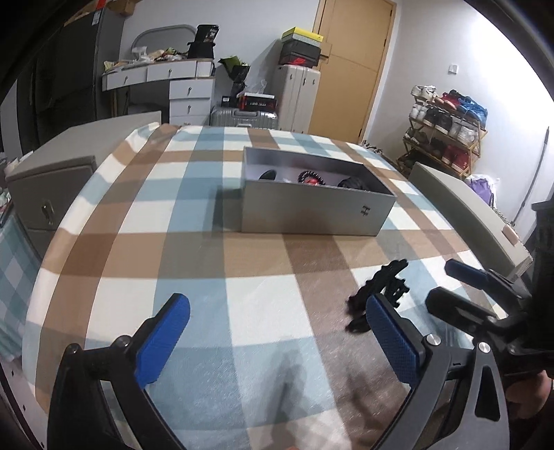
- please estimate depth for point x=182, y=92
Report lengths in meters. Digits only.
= 1.226
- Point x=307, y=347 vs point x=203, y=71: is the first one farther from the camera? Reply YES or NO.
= NO
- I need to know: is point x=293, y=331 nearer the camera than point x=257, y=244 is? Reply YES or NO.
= YES
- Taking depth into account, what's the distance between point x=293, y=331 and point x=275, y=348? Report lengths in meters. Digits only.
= 0.020
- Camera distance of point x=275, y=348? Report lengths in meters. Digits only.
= 0.144
